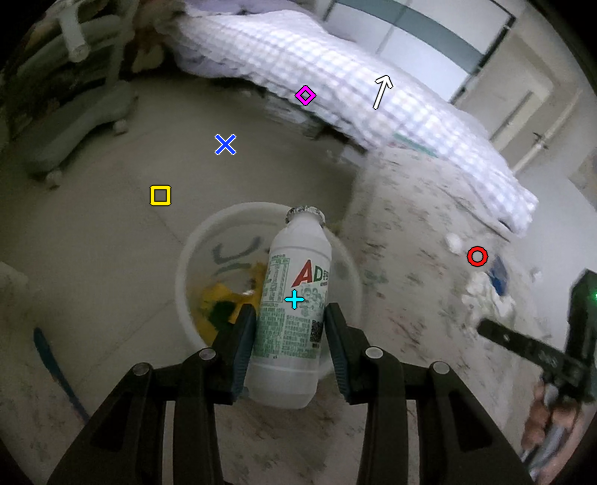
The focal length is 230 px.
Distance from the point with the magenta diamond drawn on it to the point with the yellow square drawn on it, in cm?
47.8

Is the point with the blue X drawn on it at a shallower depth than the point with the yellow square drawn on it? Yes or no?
No.

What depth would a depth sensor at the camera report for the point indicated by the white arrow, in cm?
42.8

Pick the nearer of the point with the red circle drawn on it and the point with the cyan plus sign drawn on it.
point with the cyan plus sign drawn on it

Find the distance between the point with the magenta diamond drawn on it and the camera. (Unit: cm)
52.2

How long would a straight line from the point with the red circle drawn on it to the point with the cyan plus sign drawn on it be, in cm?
42.0

